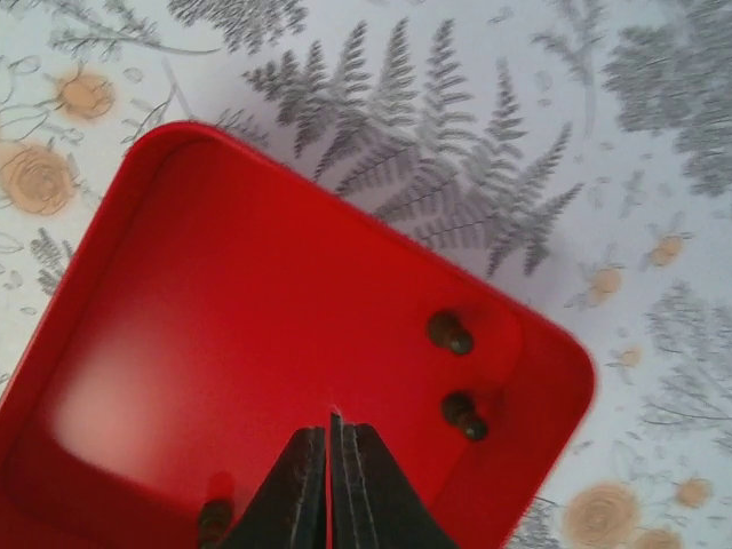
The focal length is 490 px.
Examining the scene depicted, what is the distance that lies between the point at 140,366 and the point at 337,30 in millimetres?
165

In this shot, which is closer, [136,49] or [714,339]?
[136,49]

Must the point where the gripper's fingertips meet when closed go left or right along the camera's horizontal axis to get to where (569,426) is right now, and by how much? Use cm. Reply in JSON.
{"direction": "right", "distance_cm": 8.2}

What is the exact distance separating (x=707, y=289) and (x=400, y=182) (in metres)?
0.168

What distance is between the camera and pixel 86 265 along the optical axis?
162mm

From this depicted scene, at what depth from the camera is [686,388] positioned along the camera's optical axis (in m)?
0.264

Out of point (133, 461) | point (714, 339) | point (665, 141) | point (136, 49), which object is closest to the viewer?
point (136, 49)

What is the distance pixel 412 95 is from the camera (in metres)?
0.214

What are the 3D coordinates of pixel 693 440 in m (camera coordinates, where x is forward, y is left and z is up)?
(0.270, -0.172, -0.088)

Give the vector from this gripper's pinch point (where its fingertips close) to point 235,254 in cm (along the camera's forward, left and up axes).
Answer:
(11.1, 5.0, 4.3)

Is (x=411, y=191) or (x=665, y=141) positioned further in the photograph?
(x=665, y=141)

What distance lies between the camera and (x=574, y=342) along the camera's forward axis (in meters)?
0.182

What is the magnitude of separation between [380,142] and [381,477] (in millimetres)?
168

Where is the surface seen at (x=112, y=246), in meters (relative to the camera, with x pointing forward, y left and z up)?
(0.185, 0.099, 0.011)

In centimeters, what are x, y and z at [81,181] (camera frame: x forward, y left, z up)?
(19.1, 11.6, 3.8)

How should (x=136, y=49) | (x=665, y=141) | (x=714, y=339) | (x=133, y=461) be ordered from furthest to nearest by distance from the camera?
(x=714, y=339) → (x=665, y=141) → (x=133, y=461) → (x=136, y=49)

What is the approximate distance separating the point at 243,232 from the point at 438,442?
0.136 metres

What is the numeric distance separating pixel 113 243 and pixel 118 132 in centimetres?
4.6

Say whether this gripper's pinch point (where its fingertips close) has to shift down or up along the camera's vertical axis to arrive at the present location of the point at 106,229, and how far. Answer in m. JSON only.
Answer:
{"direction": "up", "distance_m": 0.050}

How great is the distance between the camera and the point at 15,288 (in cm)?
19.1

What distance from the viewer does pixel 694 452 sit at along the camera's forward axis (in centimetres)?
27.1

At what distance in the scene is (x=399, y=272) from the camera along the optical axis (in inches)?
8.72

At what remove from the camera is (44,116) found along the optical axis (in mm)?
185

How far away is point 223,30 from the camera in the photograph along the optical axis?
0.194 metres

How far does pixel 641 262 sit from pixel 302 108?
177 millimetres

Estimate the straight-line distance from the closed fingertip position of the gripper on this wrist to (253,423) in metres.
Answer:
0.136
